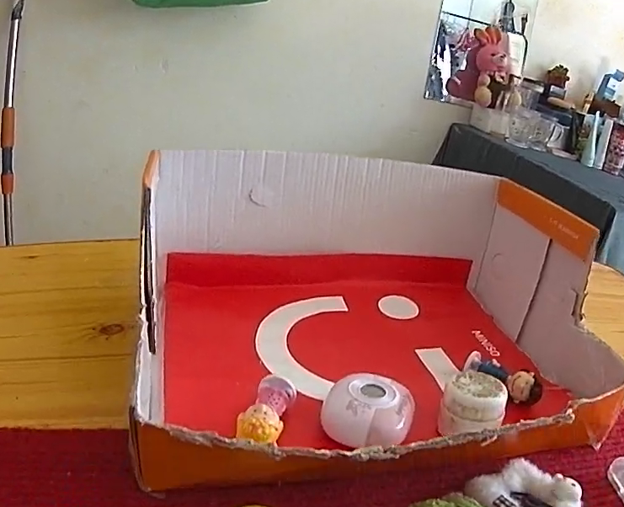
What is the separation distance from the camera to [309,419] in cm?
26.8

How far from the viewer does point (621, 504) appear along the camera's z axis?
230 mm

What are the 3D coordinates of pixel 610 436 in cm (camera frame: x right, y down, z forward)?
(19.9, 11.2, 28.6)

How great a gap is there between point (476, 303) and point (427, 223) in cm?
8.0

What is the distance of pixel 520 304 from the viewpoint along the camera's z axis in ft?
1.26

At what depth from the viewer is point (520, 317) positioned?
0.38m

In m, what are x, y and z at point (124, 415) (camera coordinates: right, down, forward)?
(-0.106, 0.086, 0.264)

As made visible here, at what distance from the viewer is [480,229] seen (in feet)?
1.42

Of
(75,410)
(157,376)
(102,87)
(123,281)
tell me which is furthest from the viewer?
(102,87)

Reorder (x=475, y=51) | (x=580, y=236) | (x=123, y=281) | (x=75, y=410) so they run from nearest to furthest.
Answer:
1. (x=75, y=410)
2. (x=580, y=236)
3. (x=123, y=281)
4. (x=475, y=51)

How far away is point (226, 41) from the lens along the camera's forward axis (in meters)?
1.20

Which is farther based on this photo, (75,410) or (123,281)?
(123,281)

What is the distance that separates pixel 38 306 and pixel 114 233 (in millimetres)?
1031

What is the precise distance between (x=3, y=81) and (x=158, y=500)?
1.26 metres

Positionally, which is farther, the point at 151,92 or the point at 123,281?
the point at 151,92

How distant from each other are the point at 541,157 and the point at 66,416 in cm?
119.7

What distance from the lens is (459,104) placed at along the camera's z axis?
1396 millimetres

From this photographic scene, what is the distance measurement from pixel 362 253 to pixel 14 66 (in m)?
1.07

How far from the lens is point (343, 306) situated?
0.40m

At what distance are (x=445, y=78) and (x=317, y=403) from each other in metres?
1.27

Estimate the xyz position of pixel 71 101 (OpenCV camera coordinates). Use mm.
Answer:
(-592, -407, 1162)

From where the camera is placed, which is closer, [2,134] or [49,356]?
[49,356]

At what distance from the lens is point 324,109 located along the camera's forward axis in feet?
4.37
